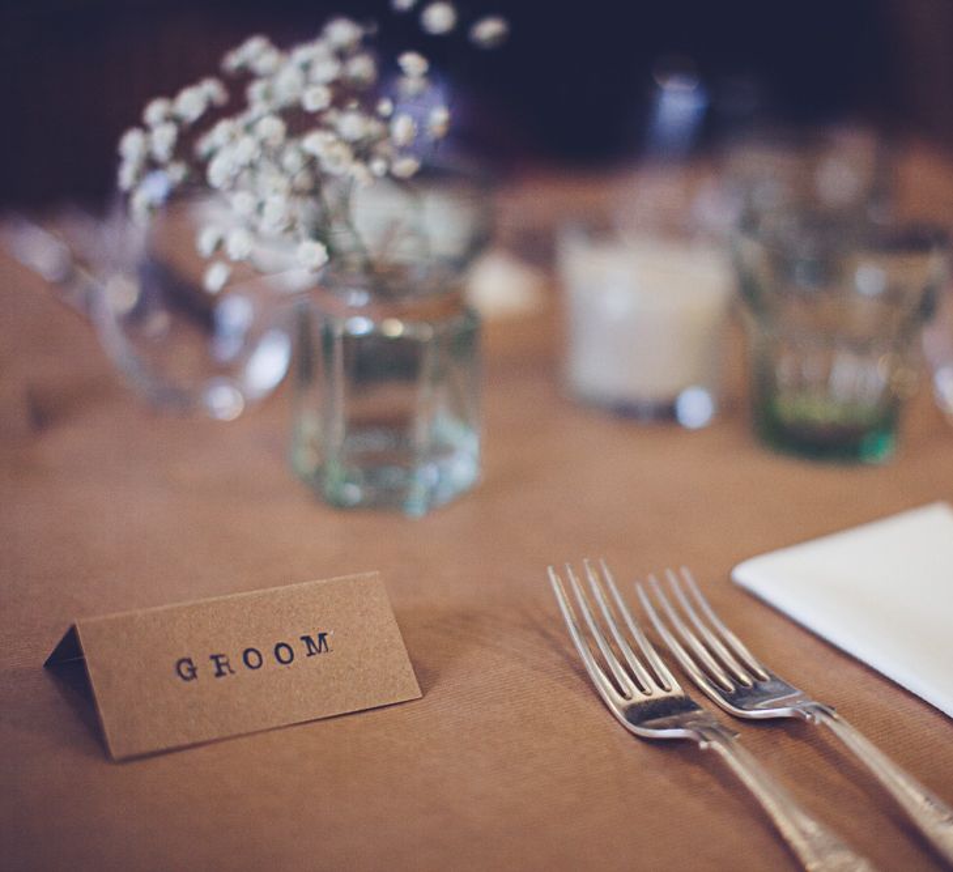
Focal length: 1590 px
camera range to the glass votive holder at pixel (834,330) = 58.3 cm
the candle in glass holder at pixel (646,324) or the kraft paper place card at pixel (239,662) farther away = the candle in glass holder
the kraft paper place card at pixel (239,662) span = 9.4 cm
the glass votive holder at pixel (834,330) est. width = 8.6 cm
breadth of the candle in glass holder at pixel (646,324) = 6.4 cm
